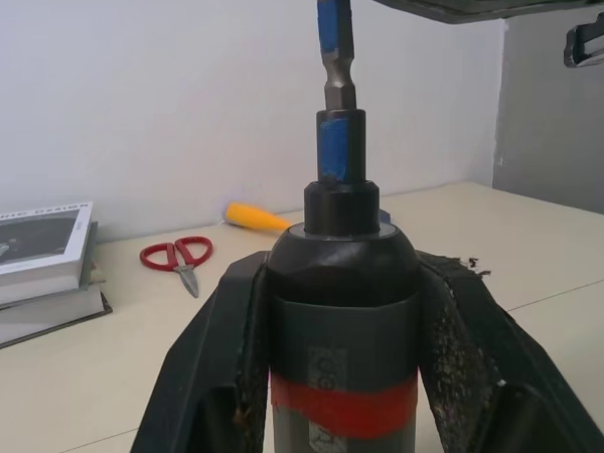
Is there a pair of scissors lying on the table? Yes, a pair of scissors is lying on the table.
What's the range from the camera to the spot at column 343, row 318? Around 7.8 centimetres.
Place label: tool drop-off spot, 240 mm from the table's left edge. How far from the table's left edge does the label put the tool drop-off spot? The label puts it 240 mm from the table's left edge.
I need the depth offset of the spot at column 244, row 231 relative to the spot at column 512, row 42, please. Around -13.6 centimetres.
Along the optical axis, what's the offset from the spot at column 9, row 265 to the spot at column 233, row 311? Around -26.1 centimetres.
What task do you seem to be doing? Holding a cylindrical tool upright
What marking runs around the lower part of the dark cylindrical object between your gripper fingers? A red band
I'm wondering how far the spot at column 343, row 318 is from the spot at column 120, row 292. Around 39.8 centimetres.
